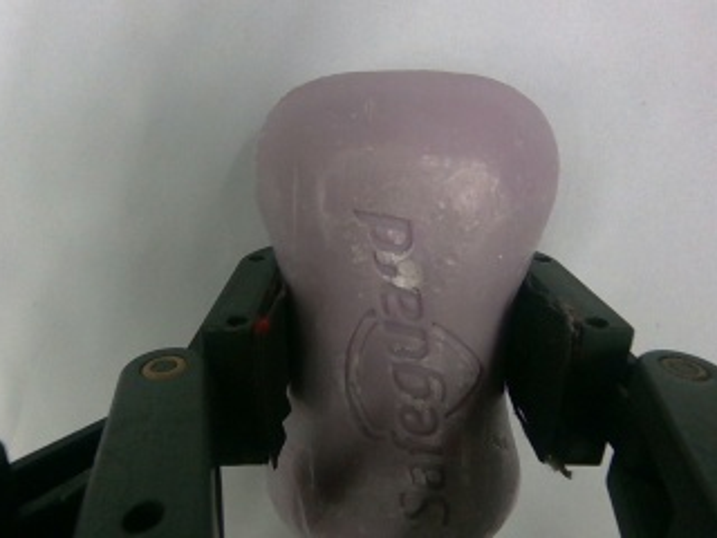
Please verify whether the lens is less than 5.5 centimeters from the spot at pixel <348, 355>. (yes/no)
no

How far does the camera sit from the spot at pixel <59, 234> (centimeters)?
10.8 centimeters from the camera.

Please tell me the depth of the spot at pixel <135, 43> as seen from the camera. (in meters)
0.098 meters or so.

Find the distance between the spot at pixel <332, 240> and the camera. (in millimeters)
69 millimeters.

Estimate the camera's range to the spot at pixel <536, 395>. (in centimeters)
About 7.8 centimeters.

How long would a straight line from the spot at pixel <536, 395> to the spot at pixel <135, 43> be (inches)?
approx 4.0 inches

